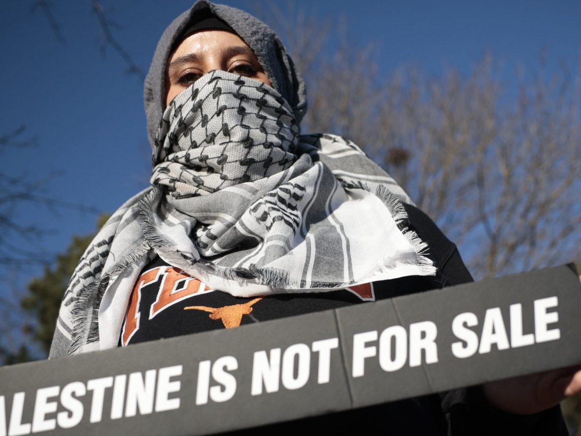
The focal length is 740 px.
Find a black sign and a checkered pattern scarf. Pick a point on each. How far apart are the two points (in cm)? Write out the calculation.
Black sign: pixel (259, 374), depth ≈ 67.4 cm
Checkered pattern scarf: pixel (244, 210), depth ≈ 96.0 cm
Offset across the image ≈ 18.1 cm
Depth offset = 96.0 - 67.4 = 28.6 cm
Total distance = √(offset across the image² + depth offset²) = √(18.1² + 28.6²) = 33.8 cm
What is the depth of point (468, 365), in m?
0.661
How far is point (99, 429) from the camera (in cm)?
67.1
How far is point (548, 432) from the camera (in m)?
0.753
